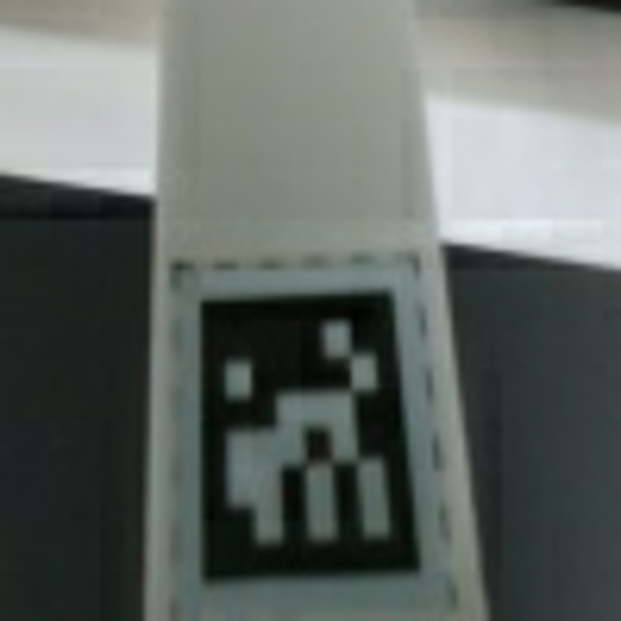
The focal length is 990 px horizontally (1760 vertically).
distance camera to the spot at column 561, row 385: 27.0 centimetres
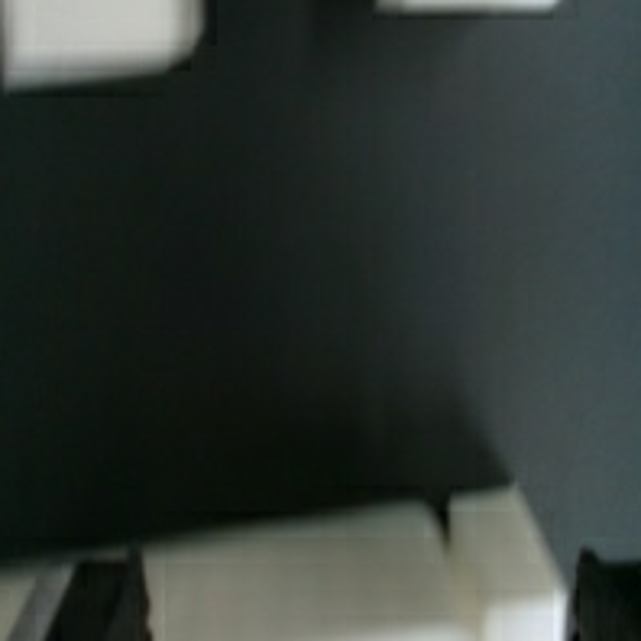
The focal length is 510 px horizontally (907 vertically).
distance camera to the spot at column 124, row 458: 14.2 centimetres
